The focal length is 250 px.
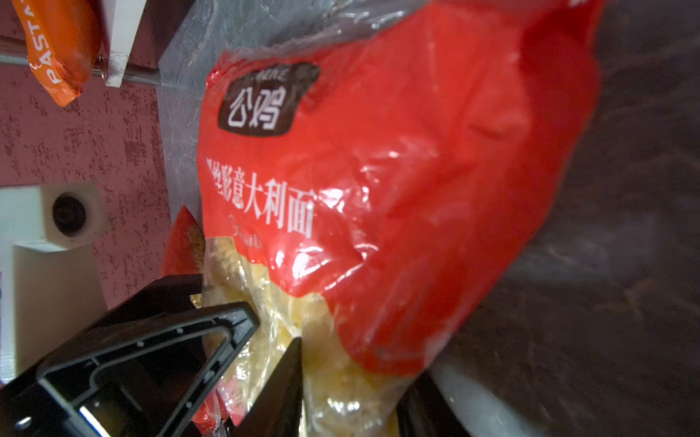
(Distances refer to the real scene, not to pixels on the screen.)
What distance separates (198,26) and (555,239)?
323 mm

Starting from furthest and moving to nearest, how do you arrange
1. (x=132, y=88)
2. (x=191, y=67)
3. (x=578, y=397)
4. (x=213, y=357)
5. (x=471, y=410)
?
(x=132, y=88) > (x=191, y=67) > (x=213, y=357) > (x=471, y=410) > (x=578, y=397)

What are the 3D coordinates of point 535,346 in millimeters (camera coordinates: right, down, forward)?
(59, 39, 76)

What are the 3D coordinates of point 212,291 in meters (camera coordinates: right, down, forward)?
(-0.073, 0.041, 0.134)

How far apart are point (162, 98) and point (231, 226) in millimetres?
413

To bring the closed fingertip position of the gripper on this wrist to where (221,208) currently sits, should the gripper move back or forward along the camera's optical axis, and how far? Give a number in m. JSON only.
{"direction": "forward", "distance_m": 0.023}

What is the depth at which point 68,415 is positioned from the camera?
0.101 m

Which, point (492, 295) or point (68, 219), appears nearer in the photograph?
point (492, 295)

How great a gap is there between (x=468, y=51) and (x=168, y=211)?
616 mm

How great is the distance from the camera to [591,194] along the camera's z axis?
0.207 feet

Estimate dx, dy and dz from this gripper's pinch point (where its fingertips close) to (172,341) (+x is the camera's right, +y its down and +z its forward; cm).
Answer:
(-8.0, 0.6, 2.1)

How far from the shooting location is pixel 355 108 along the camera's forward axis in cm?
6.3

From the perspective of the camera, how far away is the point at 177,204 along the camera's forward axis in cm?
41.8

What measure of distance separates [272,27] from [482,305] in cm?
18.0

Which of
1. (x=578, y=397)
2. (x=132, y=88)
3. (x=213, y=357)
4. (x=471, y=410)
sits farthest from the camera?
(x=132, y=88)

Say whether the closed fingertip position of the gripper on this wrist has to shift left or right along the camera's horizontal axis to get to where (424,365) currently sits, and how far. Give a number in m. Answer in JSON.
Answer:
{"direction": "right", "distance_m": 0.025}

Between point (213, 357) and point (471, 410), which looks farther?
point (213, 357)

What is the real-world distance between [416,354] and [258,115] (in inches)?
3.53

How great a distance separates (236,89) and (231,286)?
8.8cm

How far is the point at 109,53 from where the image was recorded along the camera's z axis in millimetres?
259

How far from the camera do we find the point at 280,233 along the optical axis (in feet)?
0.277

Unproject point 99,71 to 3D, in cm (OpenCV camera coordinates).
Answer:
(-34.2, -18.3, 34.0)

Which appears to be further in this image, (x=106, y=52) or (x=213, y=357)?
(x=106, y=52)

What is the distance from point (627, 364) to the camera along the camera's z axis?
0.204 feet

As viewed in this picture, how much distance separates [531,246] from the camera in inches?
2.89

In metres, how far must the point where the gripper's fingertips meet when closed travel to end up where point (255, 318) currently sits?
0.050

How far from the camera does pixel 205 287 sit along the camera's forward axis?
0.459ft
